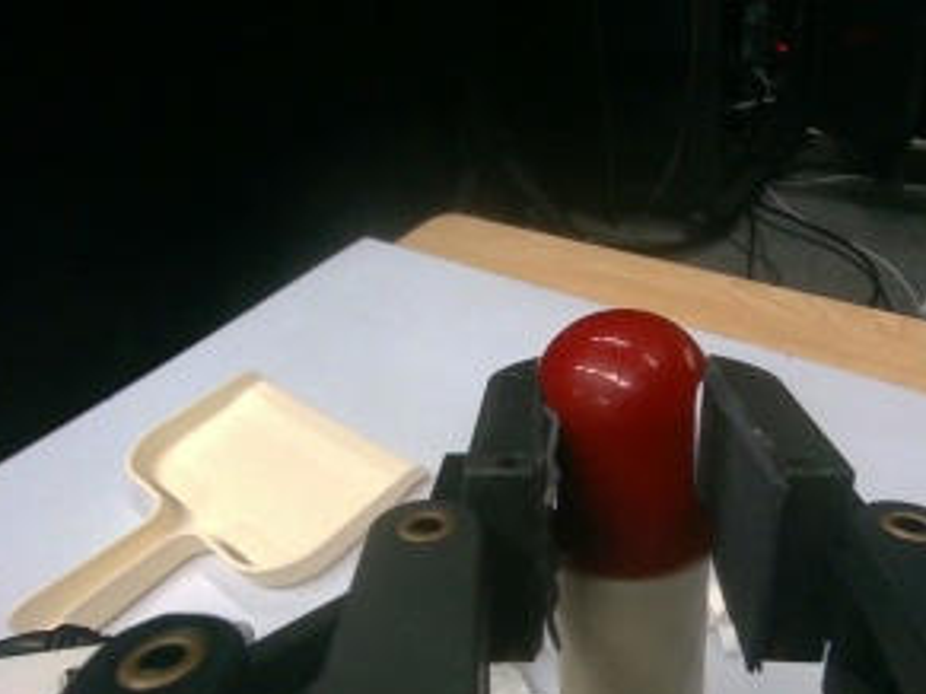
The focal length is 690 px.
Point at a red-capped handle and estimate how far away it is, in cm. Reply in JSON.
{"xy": [622, 361], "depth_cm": 9.3}
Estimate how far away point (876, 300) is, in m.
1.50
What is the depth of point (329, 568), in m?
0.35
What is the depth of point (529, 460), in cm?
7.7
